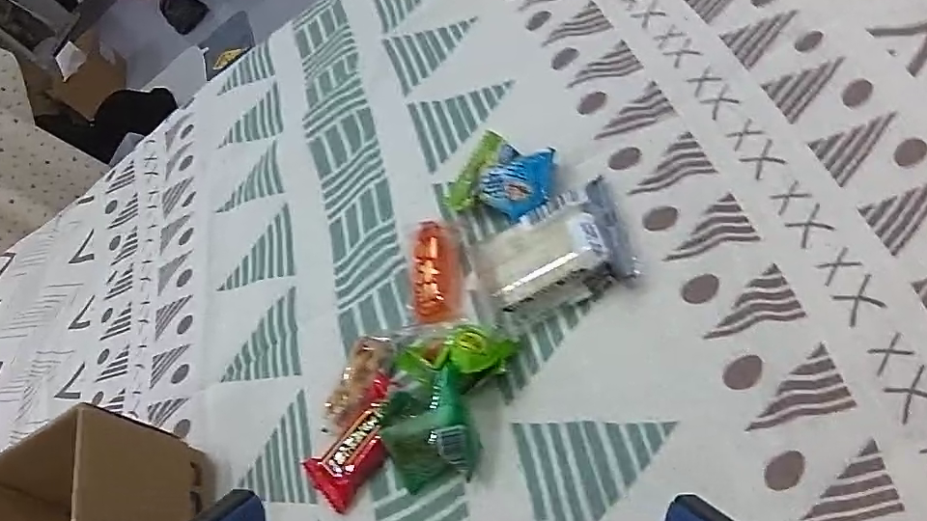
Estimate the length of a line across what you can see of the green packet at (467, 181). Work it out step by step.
Physical span ≈ 4.9 cm
Edge pixels: (447, 206), (504, 140)
Span in pixels = sqrt((504 - 447)^2 + (206 - 140)^2) = 87 px
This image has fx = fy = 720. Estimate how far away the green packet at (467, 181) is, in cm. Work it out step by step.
Distance = focal length * physical span / span in pixels = 720 * 4.9 / 87 = 40.6 cm
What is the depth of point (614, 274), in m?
0.333
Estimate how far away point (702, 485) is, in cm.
27.3
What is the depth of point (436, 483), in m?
0.338
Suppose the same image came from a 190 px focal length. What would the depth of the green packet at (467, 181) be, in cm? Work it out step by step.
Distance = focal length * physical span / span in pixels = 190 * 4.9 / 87 = 10.7 cm
